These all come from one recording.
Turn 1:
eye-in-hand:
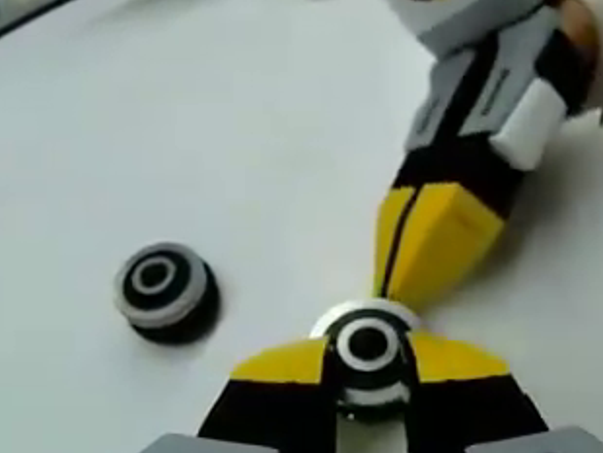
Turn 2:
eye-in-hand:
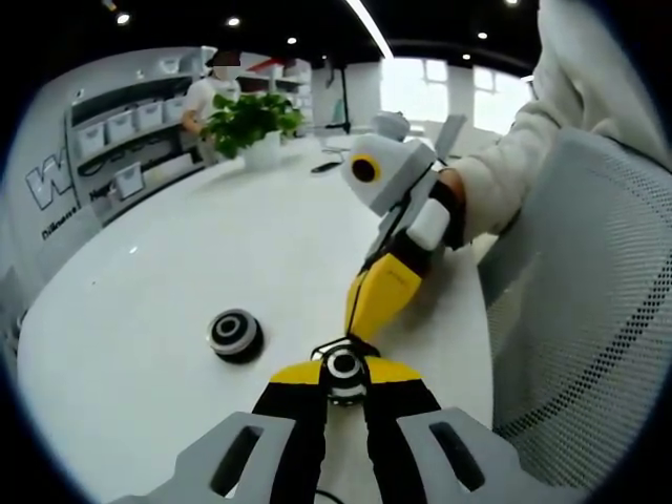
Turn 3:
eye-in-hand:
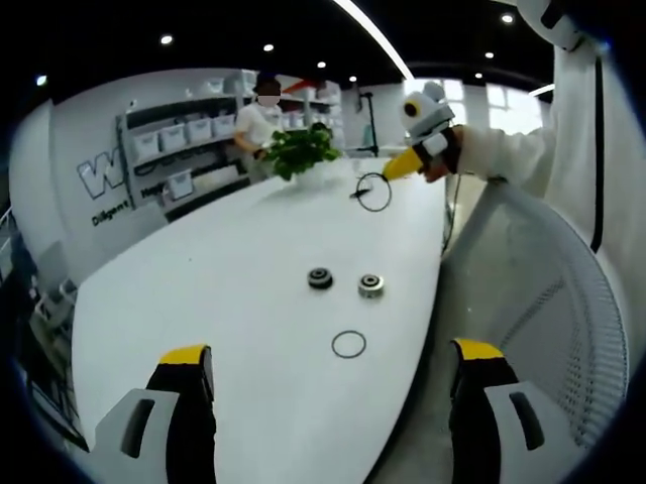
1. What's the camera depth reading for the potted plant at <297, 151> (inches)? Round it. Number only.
34
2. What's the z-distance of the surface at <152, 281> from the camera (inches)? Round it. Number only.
17
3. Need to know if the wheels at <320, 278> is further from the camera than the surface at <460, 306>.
yes
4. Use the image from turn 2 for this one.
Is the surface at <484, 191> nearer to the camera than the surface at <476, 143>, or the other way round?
surface at <484, 191>
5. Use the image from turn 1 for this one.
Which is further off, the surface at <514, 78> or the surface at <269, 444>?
surface at <514, 78>
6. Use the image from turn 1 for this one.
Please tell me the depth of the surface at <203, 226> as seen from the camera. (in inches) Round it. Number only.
8
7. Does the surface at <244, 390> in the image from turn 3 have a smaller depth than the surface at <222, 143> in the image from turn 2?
yes
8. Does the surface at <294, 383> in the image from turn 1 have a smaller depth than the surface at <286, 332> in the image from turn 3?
yes
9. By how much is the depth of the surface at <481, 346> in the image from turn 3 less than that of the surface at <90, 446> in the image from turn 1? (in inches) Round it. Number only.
2
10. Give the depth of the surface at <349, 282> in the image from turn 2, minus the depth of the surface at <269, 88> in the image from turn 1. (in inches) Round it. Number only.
-4
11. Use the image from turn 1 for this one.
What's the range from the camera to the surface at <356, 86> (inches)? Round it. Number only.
12
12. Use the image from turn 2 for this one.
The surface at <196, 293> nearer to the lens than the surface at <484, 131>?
yes
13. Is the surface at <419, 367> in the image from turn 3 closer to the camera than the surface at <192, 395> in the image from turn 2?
no
